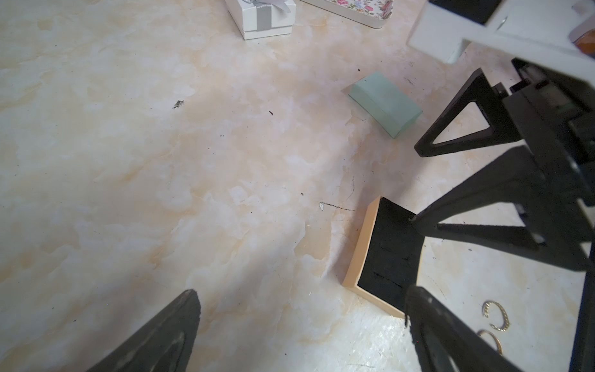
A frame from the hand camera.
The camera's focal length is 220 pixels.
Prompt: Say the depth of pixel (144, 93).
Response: 228 mm

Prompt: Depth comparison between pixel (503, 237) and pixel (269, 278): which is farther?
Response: Pixel (269, 278)

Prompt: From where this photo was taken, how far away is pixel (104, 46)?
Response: 244 mm

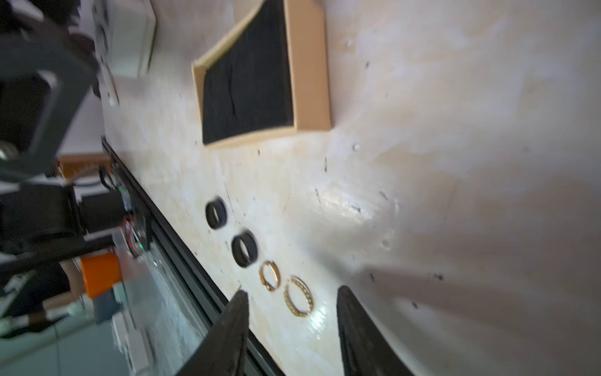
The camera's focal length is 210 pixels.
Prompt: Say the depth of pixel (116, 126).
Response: 424 mm

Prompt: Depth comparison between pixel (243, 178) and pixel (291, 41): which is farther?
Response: Pixel (243, 178)

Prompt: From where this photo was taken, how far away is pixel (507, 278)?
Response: 65 mm

